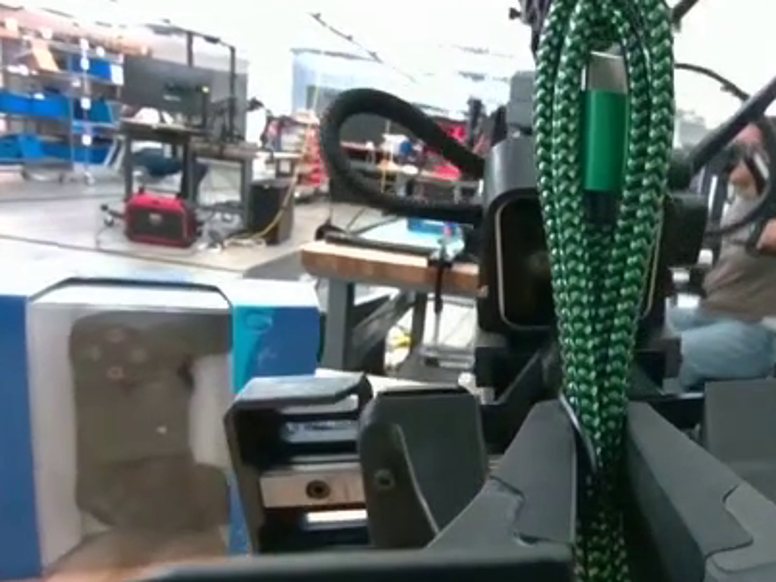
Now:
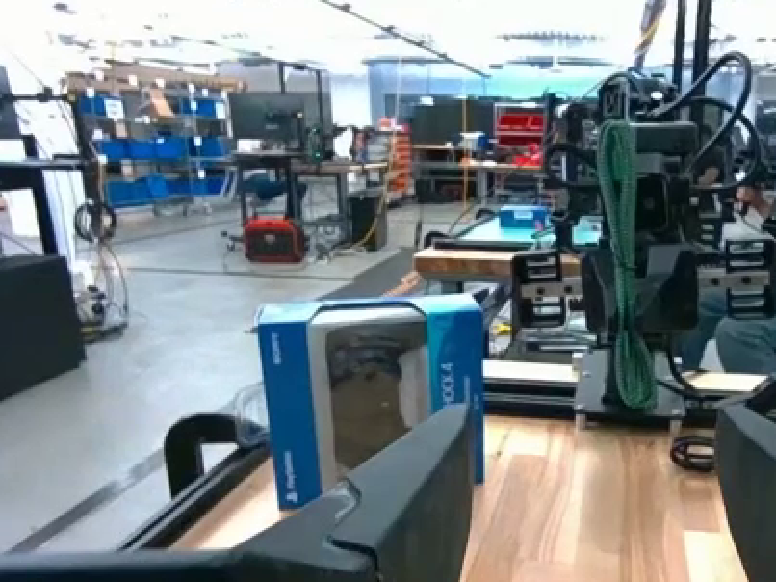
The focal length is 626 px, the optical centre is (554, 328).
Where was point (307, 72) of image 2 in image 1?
[219, 46]
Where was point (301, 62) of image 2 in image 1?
[214, 36]
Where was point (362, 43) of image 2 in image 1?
[287, 26]
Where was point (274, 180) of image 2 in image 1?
[169, 156]
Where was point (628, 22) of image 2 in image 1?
hidden
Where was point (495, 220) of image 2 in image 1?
[403, 222]
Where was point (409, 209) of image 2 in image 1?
[319, 206]
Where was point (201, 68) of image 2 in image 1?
[101, 27]
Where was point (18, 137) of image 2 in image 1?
out of view
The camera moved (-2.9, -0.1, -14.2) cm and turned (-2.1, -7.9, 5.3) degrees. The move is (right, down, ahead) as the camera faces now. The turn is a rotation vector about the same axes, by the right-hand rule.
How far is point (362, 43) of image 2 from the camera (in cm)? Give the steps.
In image 1: (287, 26)
Lens distortion: small
With the camera's turn undone = (287, 26) rotated by (2.1, 7.9, -5.3) degrees = (354, 35)
Parallax in x = 354 − 362 = -8 px, too small to triangulate
Depth ≈ 473.8 cm
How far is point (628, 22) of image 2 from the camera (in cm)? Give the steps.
In image 1: hidden, so can't triangulate
Depth ≈ 456.8 cm
